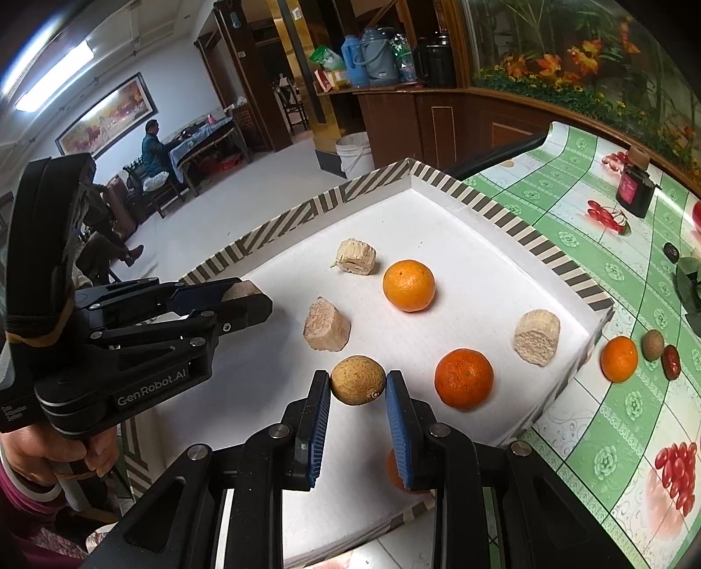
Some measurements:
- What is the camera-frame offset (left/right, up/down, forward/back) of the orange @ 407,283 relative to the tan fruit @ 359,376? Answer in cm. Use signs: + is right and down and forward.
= 3.1, -4.5, 4.8
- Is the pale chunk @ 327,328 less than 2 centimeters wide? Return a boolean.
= False
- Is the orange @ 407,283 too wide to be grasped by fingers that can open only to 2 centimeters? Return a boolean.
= True
